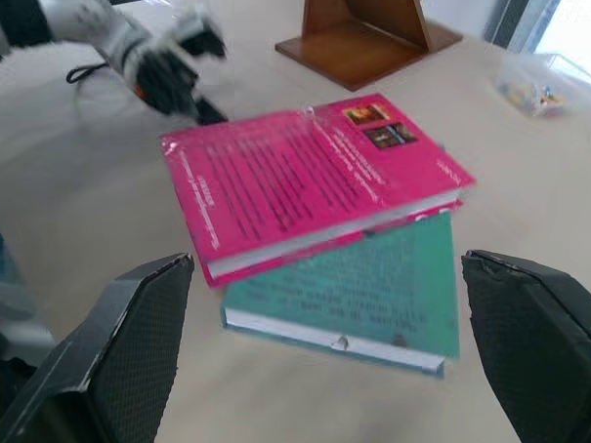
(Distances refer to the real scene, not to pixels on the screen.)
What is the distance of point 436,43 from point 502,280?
0.65m

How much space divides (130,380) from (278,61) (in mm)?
558

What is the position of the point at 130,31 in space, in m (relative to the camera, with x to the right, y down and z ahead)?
(-0.175, -0.202, 0.407)

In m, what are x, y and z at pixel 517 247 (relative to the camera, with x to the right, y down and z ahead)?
(0.204, 0.024, 0.354)

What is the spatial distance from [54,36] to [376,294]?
38.9 cm

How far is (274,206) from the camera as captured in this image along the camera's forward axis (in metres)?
0.30

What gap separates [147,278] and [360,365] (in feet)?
0.74

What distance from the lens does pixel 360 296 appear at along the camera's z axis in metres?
0.28

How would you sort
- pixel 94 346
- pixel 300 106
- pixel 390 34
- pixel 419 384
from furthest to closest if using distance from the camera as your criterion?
1. pixel 390 34
2. pixel 300 106
3. pixel 419 384
4. pixel 94 346

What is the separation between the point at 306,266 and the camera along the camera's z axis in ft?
0.98

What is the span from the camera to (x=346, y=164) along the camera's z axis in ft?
1.15

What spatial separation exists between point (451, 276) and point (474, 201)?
0.13 metres

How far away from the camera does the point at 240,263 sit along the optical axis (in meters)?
0.27

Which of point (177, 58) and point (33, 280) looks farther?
point (177, 58)

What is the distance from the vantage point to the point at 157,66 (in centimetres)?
39.1

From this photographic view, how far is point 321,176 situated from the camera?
335 millimetres

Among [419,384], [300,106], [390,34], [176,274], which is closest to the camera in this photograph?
[176,274]

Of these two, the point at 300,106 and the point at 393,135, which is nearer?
the point at 393,135

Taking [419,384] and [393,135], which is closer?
[419,384]

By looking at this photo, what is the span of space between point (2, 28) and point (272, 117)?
0.26 meters

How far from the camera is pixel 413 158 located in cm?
36.8

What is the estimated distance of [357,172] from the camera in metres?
0.34

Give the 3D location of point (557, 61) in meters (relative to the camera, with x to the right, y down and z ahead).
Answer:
(0.386, -0.235, 0.568)
